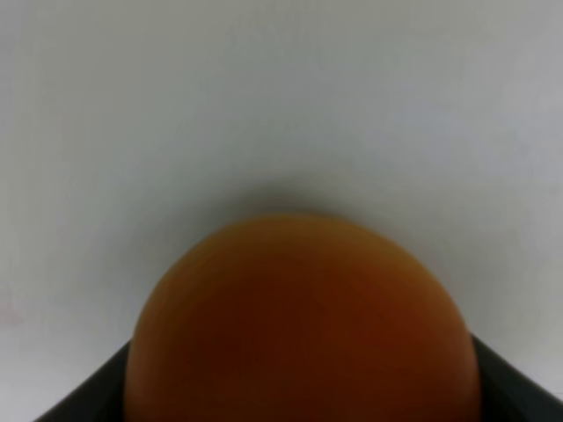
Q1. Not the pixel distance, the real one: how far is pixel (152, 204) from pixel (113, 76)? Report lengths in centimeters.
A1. It's about 2.5 centimeters.

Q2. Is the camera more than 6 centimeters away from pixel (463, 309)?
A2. yep

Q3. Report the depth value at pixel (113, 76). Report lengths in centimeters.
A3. Close to 10.1 centimeters.

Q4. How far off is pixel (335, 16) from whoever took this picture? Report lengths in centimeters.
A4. Close to 9.8 centimeters.

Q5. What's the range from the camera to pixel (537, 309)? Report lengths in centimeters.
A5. 11.2 centimeters.

